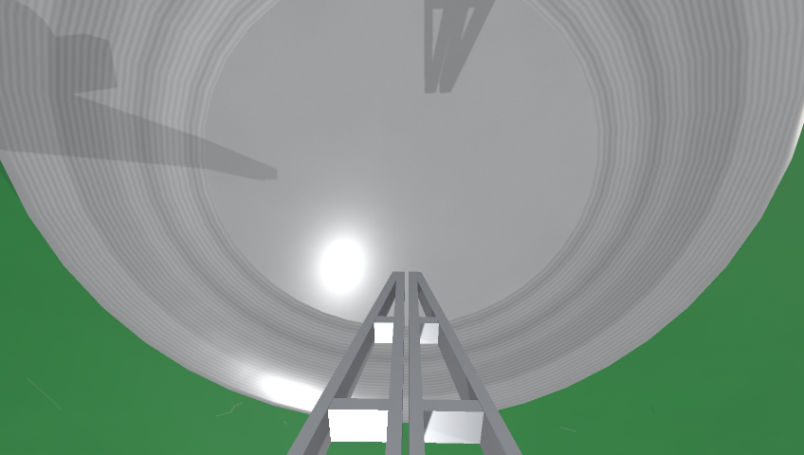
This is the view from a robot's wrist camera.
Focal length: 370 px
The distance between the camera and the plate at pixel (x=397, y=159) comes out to 0.13 m.
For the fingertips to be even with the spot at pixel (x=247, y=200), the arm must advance 0.04 m.
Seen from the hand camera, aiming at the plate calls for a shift up.
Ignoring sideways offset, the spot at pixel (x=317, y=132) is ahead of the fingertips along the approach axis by 0.04 m.
